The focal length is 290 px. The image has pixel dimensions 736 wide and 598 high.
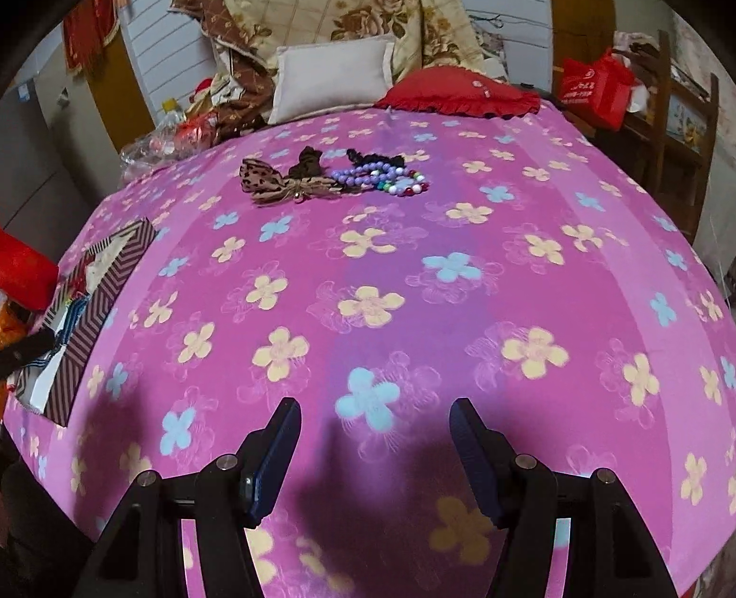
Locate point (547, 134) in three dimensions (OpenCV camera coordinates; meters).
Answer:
(0.342, -0.331, 0.423)

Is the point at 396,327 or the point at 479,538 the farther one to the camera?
the point at 396,327

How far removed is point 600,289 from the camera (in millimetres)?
185

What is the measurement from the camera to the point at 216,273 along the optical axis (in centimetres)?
26.6

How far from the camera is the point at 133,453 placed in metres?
0.15

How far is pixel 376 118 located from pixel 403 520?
2.158 feet

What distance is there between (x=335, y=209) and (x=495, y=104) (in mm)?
487

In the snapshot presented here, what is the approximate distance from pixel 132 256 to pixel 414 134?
0.48m

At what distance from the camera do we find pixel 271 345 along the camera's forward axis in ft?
0.65

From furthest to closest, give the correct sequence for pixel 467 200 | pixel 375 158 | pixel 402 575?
pixel 375 158 > pixel 467 200 > pixel 402 575

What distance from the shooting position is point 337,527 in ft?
0.38

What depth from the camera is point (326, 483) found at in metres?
0.13

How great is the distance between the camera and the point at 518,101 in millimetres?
486

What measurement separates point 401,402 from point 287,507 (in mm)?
89

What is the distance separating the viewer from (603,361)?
0.483ft

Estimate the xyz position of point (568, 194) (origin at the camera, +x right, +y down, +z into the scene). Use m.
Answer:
(0.242, -0.135, 0.280)

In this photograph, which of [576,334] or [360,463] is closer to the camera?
[360,463]

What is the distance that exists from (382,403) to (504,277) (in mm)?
133

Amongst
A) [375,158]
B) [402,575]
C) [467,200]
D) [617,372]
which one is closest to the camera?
[402,575]

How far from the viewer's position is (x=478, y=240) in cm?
23.8

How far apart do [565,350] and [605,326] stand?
0.05 meters

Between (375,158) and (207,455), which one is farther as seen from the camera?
(375,158)

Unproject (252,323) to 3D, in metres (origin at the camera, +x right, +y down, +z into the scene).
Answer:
(-0.089, 0.017, 0.214)
